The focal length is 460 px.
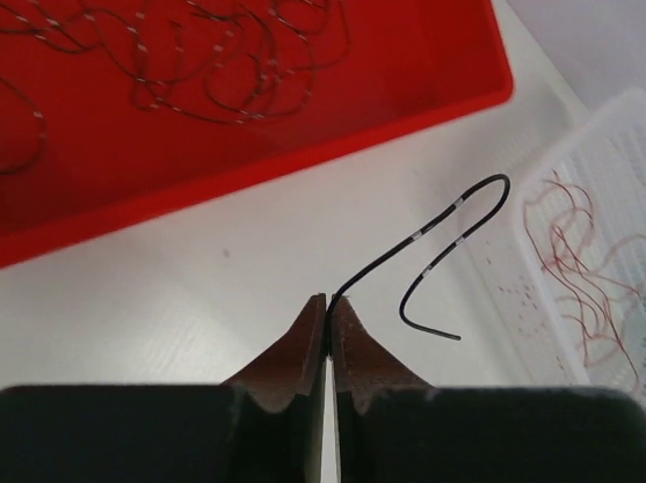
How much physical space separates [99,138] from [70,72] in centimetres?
4.7

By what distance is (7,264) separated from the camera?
23.0cm

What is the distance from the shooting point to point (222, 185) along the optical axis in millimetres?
283

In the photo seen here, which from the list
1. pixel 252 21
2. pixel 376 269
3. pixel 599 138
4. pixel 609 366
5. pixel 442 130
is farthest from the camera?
pixel 609 366

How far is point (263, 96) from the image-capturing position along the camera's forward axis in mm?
375

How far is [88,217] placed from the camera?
0.25 metres

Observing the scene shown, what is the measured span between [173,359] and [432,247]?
10.39 inches

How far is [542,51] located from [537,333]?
0.35 m

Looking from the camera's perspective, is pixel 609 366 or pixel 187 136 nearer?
pixel 187 136

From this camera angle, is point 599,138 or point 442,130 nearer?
point 442,130

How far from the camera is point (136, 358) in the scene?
323mm

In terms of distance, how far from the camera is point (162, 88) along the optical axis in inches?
13.34

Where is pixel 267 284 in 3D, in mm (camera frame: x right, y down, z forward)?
(-45, 35, 372)

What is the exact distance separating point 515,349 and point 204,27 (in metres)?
0.44

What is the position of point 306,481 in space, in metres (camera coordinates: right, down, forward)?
(-0.002, 0.033, 0.061)

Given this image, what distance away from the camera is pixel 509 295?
0.44 metres

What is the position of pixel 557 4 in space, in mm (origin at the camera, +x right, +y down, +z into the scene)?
(260, -264, 501)

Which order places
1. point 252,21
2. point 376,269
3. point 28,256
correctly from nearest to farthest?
1. point 28,256
2. point 252,21
3. point 376,269

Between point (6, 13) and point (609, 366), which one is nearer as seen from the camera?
point (6, 13)

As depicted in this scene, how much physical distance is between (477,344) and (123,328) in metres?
0.34

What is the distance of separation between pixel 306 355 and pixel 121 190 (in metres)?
0.27

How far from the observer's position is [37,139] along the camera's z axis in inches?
11.85

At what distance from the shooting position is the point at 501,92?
0.40 metres
